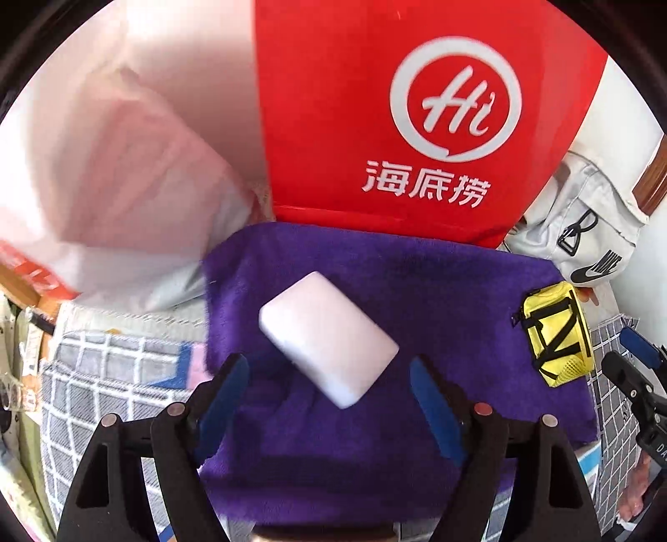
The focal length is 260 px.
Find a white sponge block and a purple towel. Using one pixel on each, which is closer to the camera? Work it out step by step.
White sponge block: pixel (329, 338), depth: about 15.3 cm
Purple towel: pixel (438, 284), depth: about 21.9 cm
Compare the depths: 15.3 < 21.9
Closer to the camera: white sponge block
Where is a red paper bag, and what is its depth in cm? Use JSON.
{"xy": [333, 124], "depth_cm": 12.5}
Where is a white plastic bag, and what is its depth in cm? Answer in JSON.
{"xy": [124, 187], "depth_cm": 8.9}
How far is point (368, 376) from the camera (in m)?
0.146
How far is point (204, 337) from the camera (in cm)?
18.6
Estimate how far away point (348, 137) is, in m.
0.133
